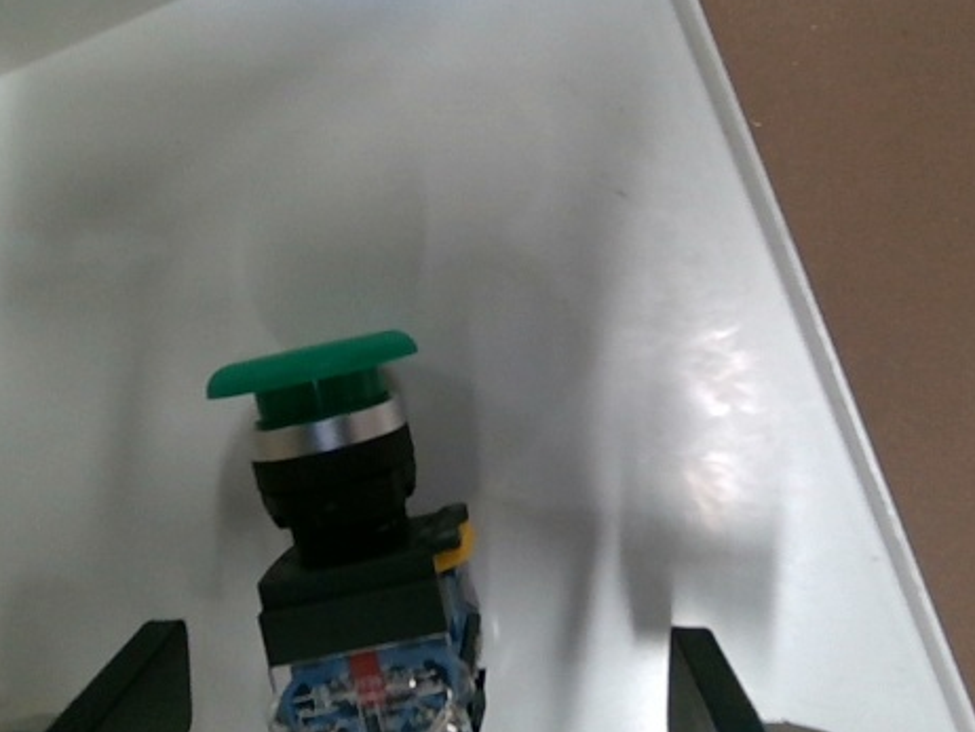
Q1. Is the gap between the fingertips and the button at pixel (347, 547) smaller than 0.82 inches?
Options: Yes | No
A1. No

